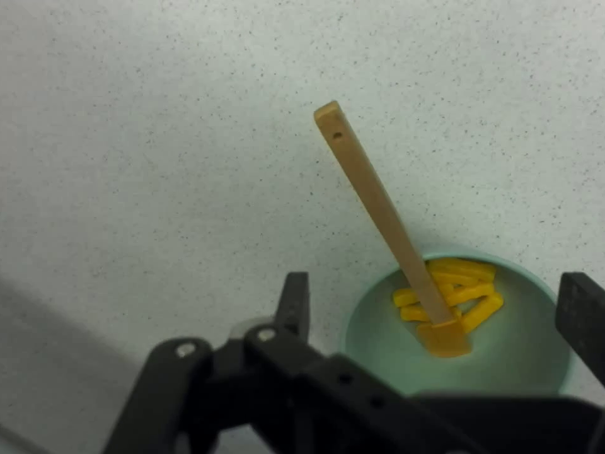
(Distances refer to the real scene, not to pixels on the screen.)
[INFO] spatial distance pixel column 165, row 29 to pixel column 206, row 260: 20 centimeters
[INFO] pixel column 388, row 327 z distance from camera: 40 centimeters
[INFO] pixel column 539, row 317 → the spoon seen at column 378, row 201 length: 19 centimeters
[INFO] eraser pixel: no eraser in view
